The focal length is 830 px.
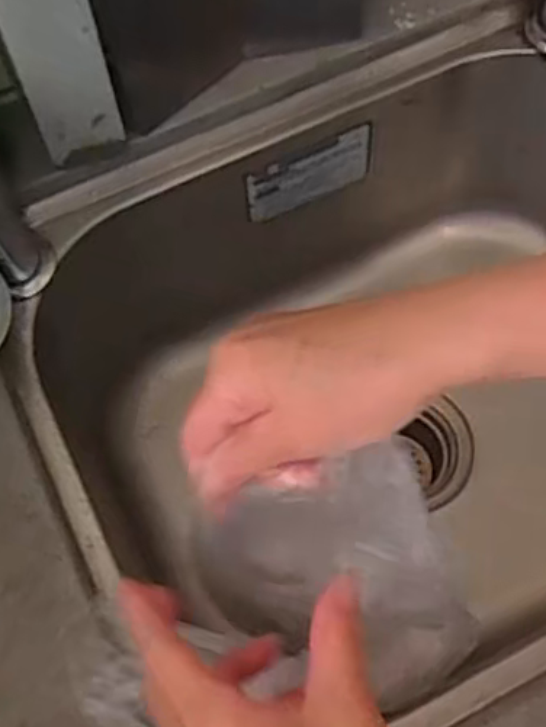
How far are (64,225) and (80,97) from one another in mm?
96

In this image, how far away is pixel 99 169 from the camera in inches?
20.06

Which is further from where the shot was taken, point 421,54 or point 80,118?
point 421,54

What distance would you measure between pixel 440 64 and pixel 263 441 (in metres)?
0.37

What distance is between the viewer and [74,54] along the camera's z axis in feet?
1.39

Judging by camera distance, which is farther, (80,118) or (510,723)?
(80,118)

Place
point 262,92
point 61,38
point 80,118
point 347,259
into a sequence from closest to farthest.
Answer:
point 61,38
point 80,118
point 262,92
point 347,259

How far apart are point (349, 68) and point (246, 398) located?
1.044 ft

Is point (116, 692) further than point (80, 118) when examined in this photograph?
No

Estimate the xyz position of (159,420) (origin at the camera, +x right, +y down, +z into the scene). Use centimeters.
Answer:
(-9.1, 4.5, 65.8)

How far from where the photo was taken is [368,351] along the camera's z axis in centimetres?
29.4

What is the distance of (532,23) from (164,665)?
49.2 centimetres

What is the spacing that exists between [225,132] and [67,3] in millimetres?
155

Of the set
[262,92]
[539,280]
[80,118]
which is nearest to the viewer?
[539,280]

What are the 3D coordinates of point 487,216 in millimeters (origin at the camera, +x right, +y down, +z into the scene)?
(178, -123, 694)

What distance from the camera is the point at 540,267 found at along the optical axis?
11.34 inches

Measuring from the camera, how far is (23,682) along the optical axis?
367mm

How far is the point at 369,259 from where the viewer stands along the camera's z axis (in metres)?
0.70

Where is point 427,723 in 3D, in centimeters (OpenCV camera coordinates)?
(7.0, 16.4, 38.7)

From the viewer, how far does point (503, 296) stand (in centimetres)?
28.5

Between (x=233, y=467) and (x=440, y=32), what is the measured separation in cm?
37.6

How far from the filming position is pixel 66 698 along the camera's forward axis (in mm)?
360

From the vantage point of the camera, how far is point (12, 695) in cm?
36.5
